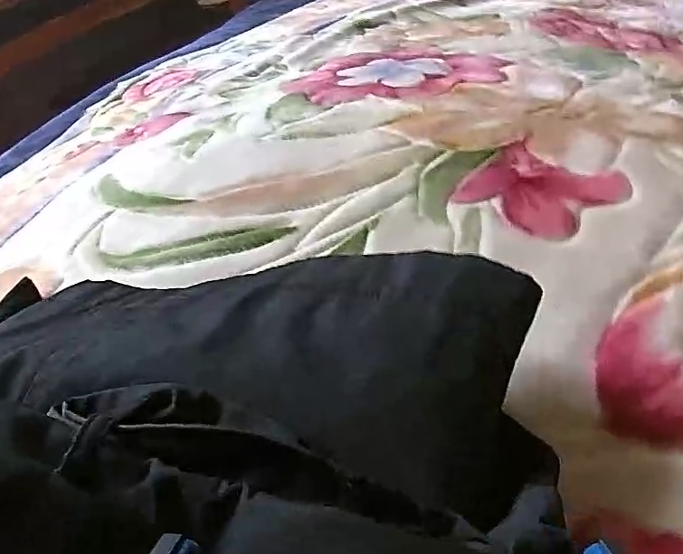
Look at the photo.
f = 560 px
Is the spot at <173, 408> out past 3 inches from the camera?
Yes.
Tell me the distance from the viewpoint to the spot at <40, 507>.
4.7 inches.
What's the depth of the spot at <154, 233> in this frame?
12.9 inches.
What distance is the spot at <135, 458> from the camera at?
5.3 inches.
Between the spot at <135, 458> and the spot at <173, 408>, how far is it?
0.7 inches.
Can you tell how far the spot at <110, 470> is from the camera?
5.3 inches.
